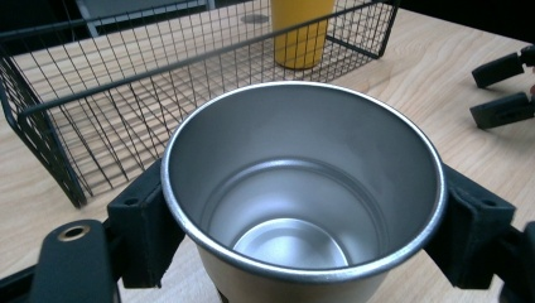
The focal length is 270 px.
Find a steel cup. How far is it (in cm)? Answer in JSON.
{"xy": [303, 208], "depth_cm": 12.7}
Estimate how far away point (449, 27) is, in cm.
44.5
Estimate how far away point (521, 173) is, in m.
0.219
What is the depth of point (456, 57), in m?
0.368
